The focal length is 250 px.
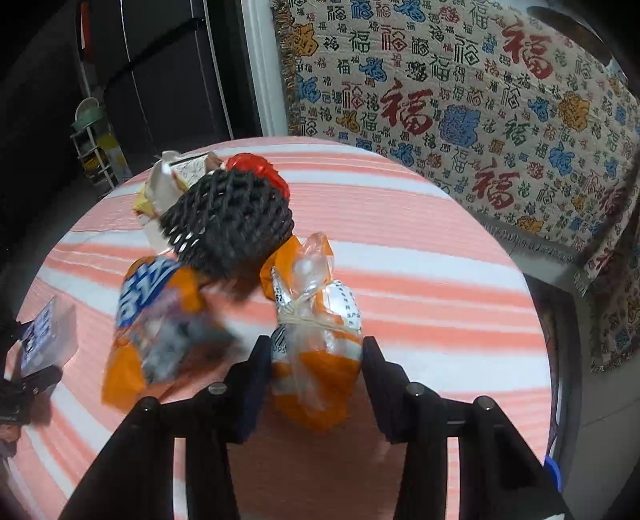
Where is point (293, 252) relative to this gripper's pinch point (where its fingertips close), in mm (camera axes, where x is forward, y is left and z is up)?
(5, 13, 50)

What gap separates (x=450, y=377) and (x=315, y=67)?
61.6 cm

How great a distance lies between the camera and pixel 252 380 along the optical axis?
7.9 cm

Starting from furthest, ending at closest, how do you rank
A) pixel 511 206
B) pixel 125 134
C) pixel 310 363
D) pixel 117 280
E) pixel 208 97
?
pixel 125 134 → pixel 208 97 → pixel 511 206 → pixel 117 280 → pixel 310 363

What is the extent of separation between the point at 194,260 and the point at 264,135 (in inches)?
22.80

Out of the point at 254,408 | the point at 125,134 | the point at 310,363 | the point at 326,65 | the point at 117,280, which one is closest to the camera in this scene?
the point at 254,408

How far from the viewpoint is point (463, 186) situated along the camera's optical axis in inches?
19.33

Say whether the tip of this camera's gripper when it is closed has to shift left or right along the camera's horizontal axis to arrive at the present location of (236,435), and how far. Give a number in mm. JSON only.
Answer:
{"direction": "left", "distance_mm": 24}

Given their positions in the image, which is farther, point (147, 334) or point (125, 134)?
point (125, 134)

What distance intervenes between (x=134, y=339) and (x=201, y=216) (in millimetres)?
75

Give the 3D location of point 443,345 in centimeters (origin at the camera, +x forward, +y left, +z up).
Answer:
(13.5, -8.0, -4.3)

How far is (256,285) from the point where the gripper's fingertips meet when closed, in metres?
0.068

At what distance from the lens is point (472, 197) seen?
0.499 metres

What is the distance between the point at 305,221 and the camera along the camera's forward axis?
0.212m

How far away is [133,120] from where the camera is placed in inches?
26.90

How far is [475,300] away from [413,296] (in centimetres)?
5.0

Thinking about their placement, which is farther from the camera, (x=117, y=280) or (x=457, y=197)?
(x=457, y=197)

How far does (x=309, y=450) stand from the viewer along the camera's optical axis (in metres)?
0.104

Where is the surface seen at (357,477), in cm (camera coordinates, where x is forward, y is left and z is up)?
(9.3, -2.1, -10.2)

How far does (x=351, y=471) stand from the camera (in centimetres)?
9.5

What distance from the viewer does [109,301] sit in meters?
0.171

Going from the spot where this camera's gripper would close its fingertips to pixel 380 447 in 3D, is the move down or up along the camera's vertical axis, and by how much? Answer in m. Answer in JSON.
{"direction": "down", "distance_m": 0.052}

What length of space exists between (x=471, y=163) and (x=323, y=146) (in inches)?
14.75

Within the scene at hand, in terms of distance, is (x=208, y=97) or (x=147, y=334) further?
(x=208, y=97)

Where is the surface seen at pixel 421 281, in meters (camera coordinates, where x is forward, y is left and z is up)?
(0.166, -0.077, -0.004)

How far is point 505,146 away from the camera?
14.10 inches

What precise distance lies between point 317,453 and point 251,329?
8.6cm
